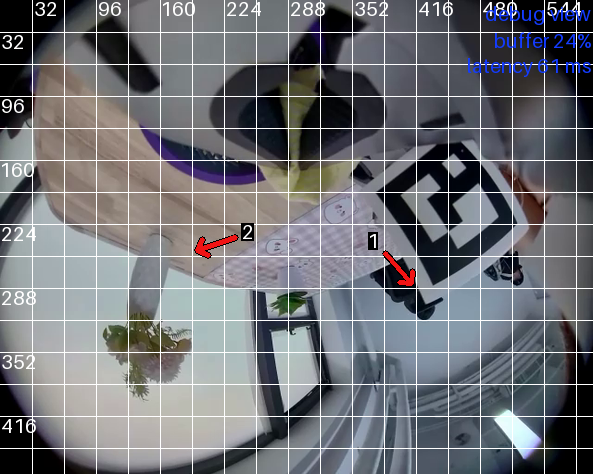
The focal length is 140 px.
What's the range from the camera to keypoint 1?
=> 39.2 inches
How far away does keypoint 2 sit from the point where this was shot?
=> 12.7 inches
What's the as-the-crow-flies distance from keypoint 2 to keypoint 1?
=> 59.6 inches
